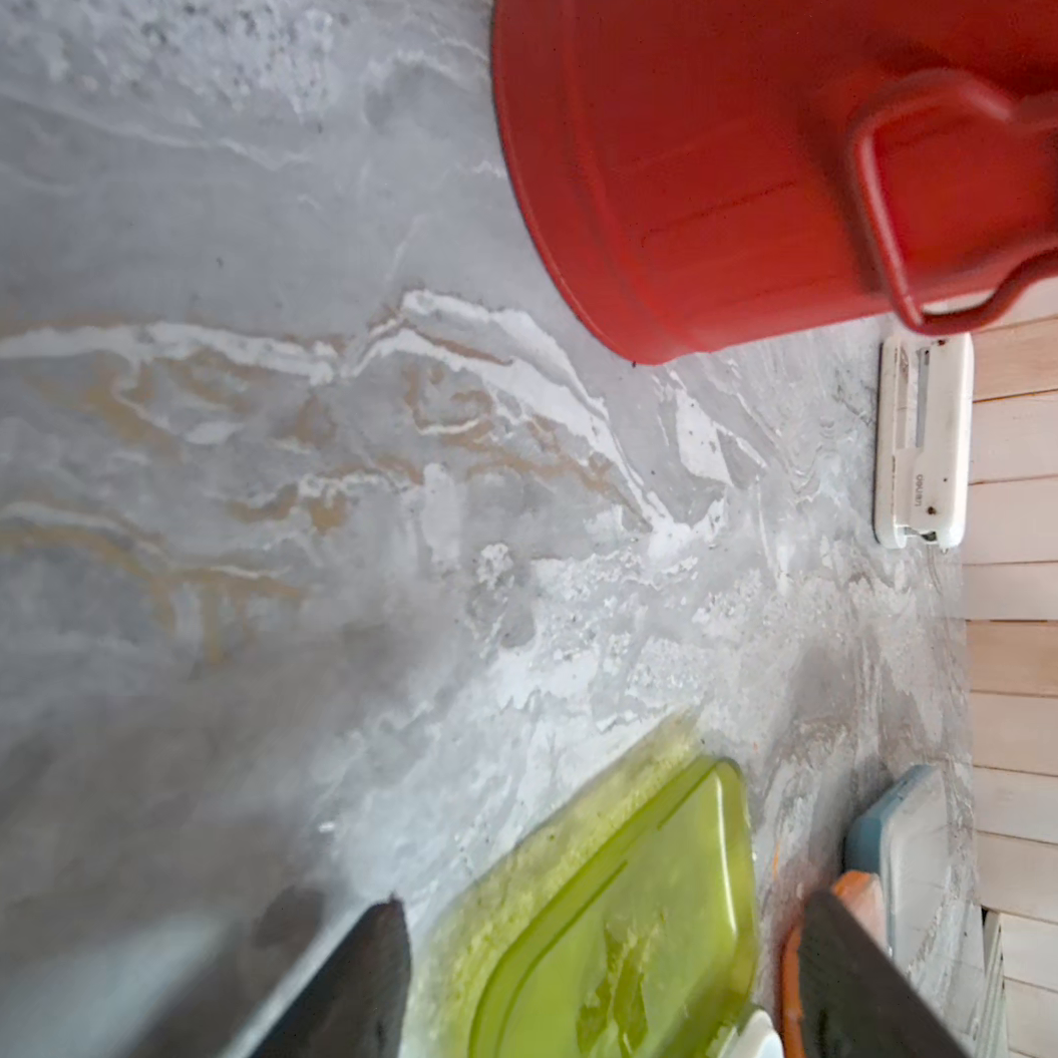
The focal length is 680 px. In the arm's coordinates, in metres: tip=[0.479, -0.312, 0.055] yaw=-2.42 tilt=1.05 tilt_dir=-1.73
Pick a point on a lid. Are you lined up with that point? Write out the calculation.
Lid: at (623, 980)
Where the gripper would land if lowered straight down: (443, 870)
Error right in the picture: about 0.054 m
Error up in the picture: about -0.037 m
Picture right, in the arm's axes = (cos(yaw), sin(yaw)) = (cos(-2.42), sin(-2.42)) = (-0.751, -0.661)
Picture up, in the arm's axes = (-sin(yaw), cos(yaw)) = (0.661, -0.751)
Move = error right * picture right + error up * picture up = 0.054 * (-0.751, -0.661) + (-0.037) * (0.661, -0.751) = (-0.065, -0.008) m
Target = tip + move = (0.479, -0.312) + (-0.065, -0.008) = (0.414, -0.320) m
Distance to move = sqrt((-0.065)^2 + (-0.008)^2) = 0.065 m
Lined up (within 0.02 m)? 0.065 >= 0.02, so no
